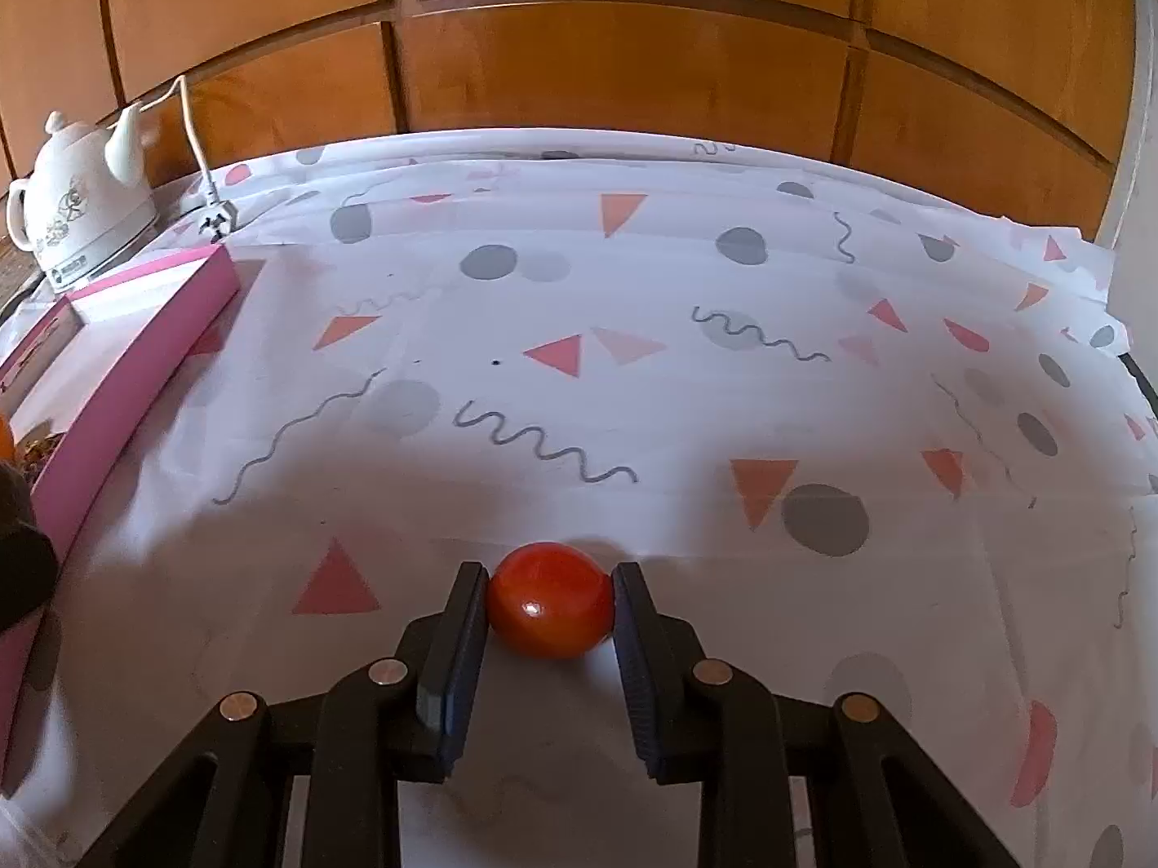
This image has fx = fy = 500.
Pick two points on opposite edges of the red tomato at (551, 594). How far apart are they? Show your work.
Physical size ≈ 2.8 cm
Opposite edges: (551, 542), (551, 659)
Size in pixels = 659 − 542 = 117 px
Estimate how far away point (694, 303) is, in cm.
22.6
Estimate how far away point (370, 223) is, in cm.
27.1
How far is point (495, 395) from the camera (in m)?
0.19
